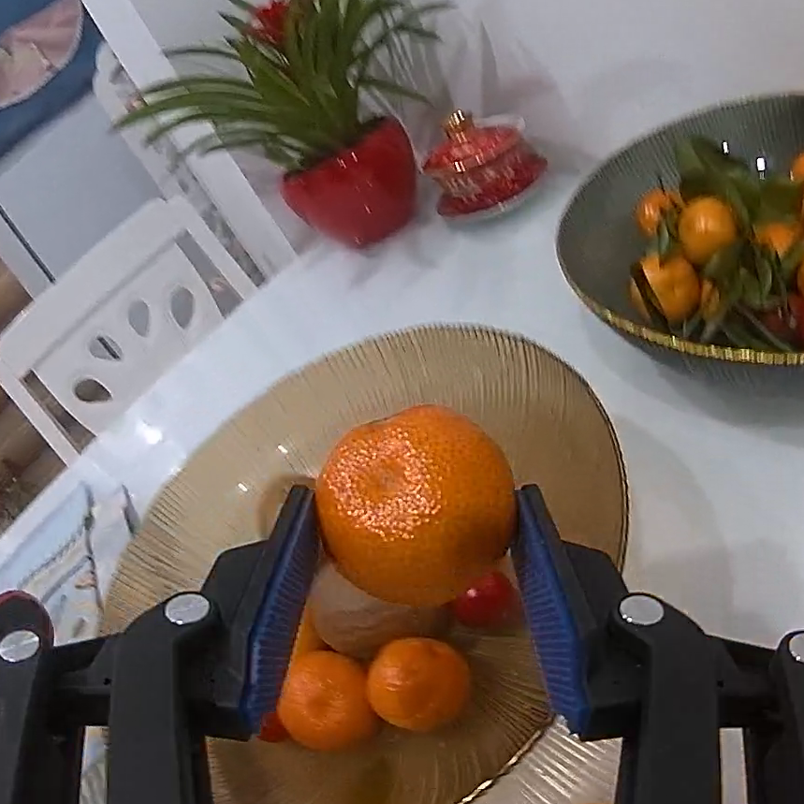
Q1. Picture this frame reflected across its vertical center line. On which side of the red tomato located at [491, 604], left or right, does the red potted plant located at [304, 83] land?
a. left
b. right
A1. b. right

Q2. If the two objects were actually the same size, which would look bigger in the image, the red potted plant located at [304, 83] or the red tomato located at [491, 604]?
a. the red tomato
b. the red potted plant
A2. a. the red tomato

Q3. Which image half, right or left, should the arm drop a lid in so it shares a side with the part of the dark green bowl located at [600, 240]?
a. left
b. right
A3. b. right

Q4. After rotating the photo 90 degrees clockwise, is the red tomato located at [491, 604] higher or lower than the red potted plant located at [304, 83]?
a. higher
b. lower
A4. b. lower

